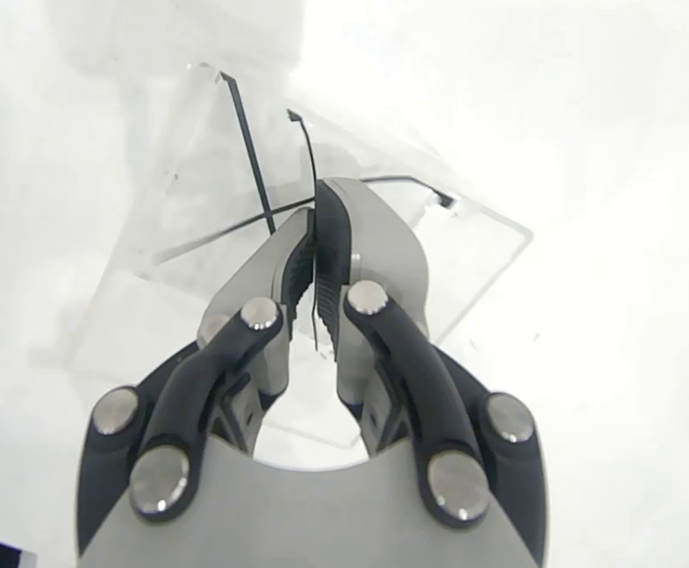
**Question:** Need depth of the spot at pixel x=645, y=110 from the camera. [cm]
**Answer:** About 13 centimeters.

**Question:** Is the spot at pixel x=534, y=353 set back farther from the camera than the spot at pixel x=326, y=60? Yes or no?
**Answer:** Yes.

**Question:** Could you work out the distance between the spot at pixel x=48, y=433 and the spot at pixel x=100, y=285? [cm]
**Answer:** About 9 centimeters.

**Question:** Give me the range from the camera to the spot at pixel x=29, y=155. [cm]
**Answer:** About 11 centimeters.

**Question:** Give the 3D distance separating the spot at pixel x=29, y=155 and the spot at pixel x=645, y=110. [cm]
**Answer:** About 20 centimeters.

